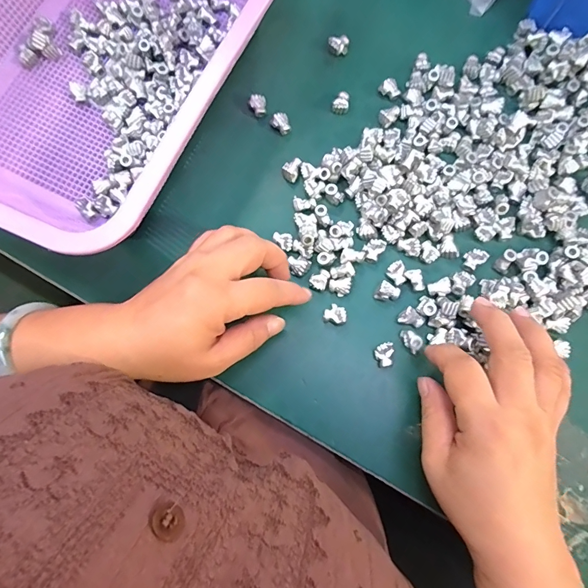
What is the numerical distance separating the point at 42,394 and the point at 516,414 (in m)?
0.24

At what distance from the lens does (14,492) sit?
0.14m

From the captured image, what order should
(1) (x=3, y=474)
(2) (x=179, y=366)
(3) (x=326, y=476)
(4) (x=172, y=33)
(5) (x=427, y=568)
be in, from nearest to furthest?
(1) (x=3, y=474) < (2) (x=179, y=366) < (3) (x=326, y=476) < (4) (x=172, y=33) < (5) (x=427, y=568)

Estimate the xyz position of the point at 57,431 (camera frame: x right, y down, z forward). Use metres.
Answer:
(-0.099, 0.058, 0.160)

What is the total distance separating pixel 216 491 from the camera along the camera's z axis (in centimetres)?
17.0

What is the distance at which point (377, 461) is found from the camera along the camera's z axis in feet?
0.89

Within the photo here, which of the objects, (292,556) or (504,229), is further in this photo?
(504,229)

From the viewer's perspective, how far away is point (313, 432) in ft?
0.91

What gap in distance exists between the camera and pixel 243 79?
331 mm

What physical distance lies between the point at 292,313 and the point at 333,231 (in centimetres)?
7.0

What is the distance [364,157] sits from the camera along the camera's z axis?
0.30 meters

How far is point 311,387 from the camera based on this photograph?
0.925 ft

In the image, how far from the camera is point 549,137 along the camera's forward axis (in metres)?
0.31

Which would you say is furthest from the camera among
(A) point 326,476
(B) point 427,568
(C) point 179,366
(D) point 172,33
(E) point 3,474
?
(B) point 427,568

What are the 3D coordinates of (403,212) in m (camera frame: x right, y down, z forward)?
(0.086, -0.063, 0.296)

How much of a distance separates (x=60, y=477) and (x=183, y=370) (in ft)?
0.33

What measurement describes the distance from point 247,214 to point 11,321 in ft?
0.59

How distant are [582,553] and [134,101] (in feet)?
1.55

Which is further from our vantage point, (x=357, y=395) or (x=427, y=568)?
(x=427, y=568)

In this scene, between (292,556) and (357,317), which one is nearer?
(292,556)

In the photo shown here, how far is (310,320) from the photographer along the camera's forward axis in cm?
29.3

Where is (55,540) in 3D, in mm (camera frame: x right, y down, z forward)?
(-81, 84, 129)

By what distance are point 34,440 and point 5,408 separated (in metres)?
0.02
